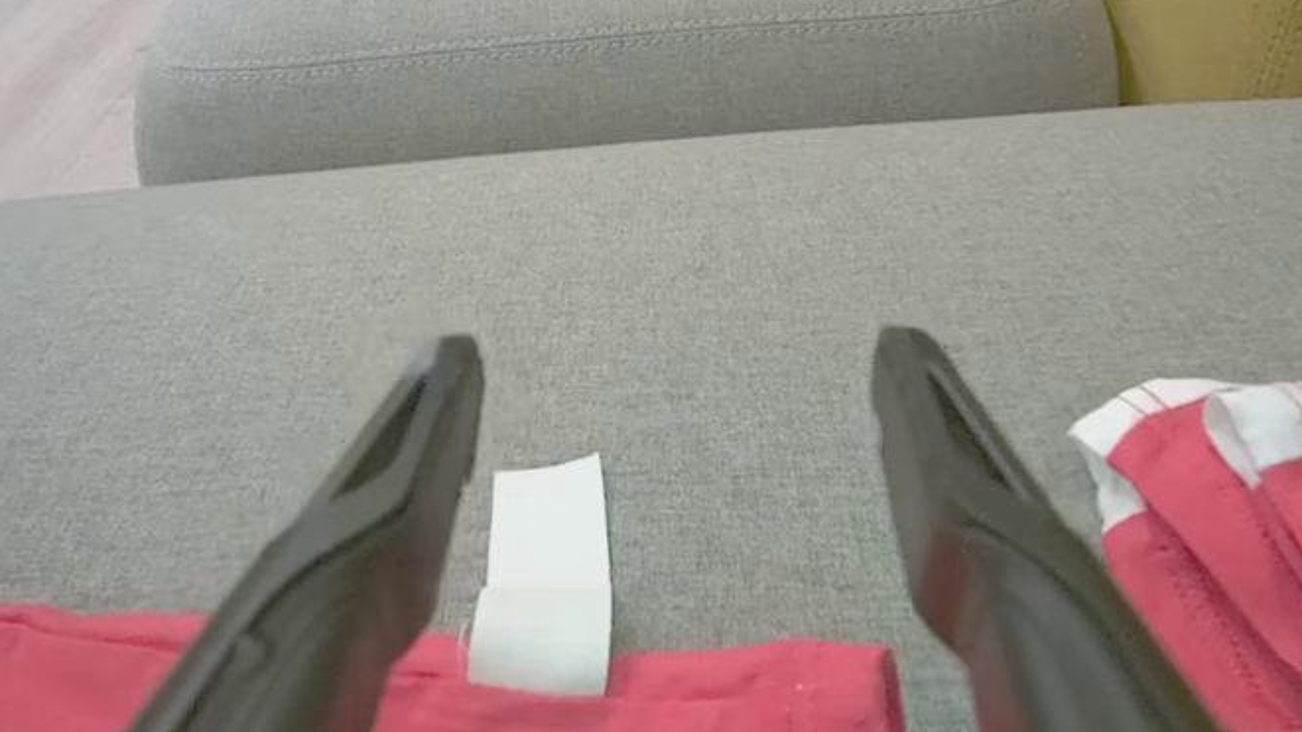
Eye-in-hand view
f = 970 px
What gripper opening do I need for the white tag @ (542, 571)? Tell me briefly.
3 cm wide.
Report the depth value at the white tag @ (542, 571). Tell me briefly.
20 cm from the camera.
